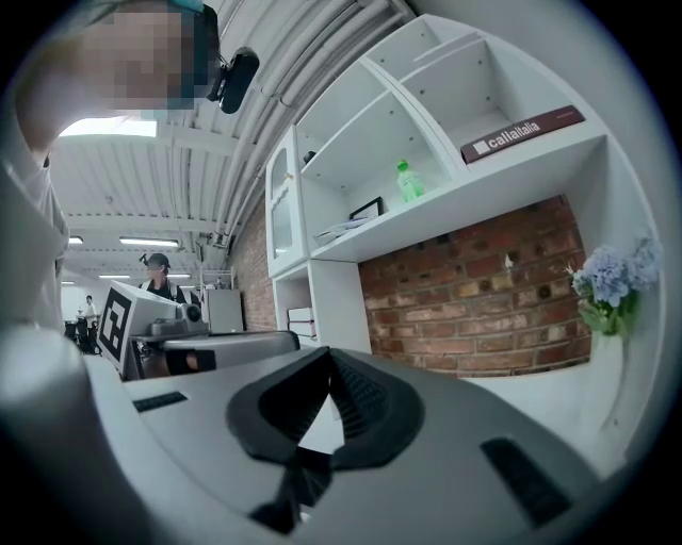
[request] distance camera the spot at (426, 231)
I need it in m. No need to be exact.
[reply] 0.37
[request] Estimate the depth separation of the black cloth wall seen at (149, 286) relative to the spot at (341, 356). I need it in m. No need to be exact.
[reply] Not in the image
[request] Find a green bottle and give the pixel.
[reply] (407, 179)
